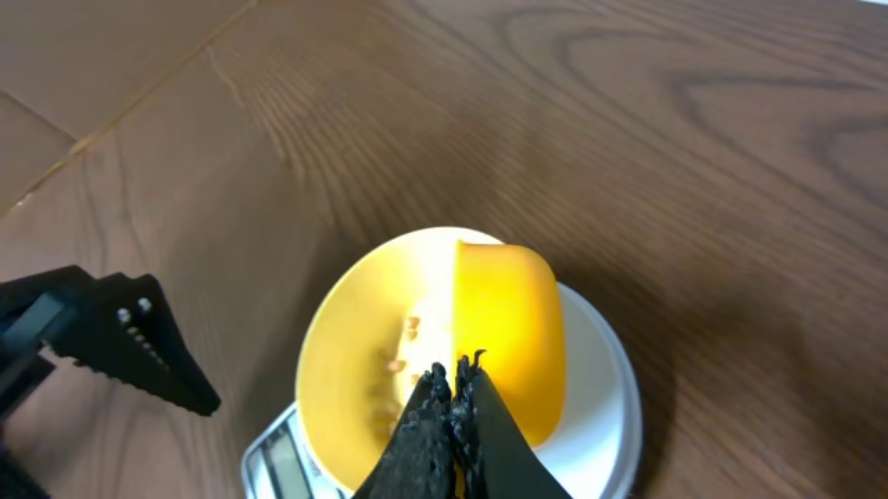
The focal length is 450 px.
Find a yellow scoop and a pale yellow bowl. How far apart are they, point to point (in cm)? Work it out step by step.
Yellow scoop: pixel (439, 298), depth ~ 23.7 cm
Pale yellow bowl: pixel (405, 270), depth ~ 23.4 cm
Offset in the image plane ~ 2.3 cm
Depth offset = 23.7 - 23.4 = 0.3 cm
Distance = sqrt(offset in the image plane**2 + depth offset**2) = sqrt(2.3**2 + 0.3**2) = 2.3 cm
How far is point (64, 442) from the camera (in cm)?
38.0
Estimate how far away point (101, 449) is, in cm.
35.7
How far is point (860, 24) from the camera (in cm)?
27.3
